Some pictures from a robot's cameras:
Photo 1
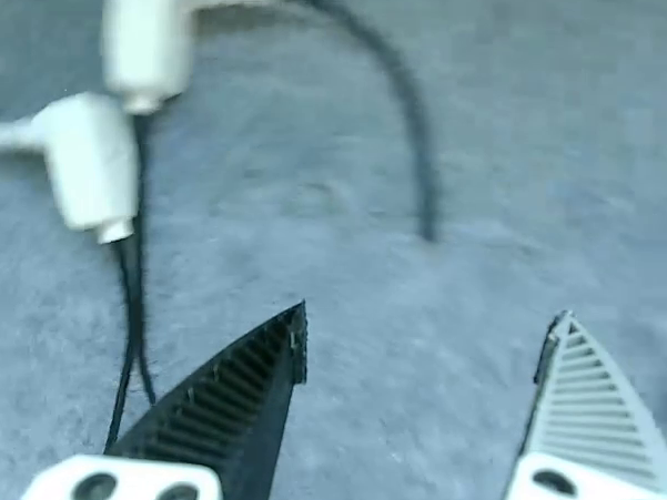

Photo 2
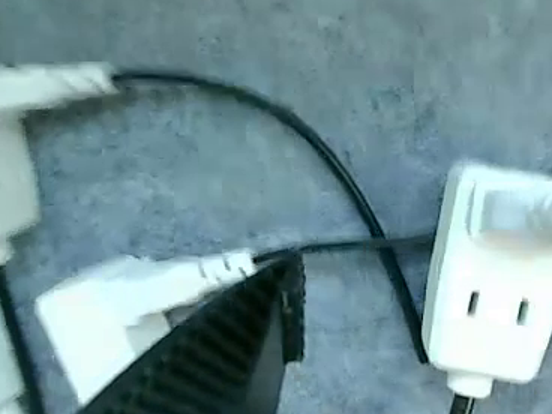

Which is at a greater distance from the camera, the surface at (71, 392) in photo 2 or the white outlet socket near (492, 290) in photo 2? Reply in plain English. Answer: The surface at (71, 392) in photo 2 is the more distant one.
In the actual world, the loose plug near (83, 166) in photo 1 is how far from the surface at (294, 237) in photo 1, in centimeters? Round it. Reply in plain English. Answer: About 8 centimetres.
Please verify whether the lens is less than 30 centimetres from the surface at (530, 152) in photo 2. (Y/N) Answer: Y
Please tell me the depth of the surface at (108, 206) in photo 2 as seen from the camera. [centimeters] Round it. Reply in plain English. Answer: Around 21 centimetres.
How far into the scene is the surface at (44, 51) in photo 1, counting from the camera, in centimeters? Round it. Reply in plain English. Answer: I'd estimate 21 centimetres.
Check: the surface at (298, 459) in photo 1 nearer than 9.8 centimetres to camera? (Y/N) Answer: N
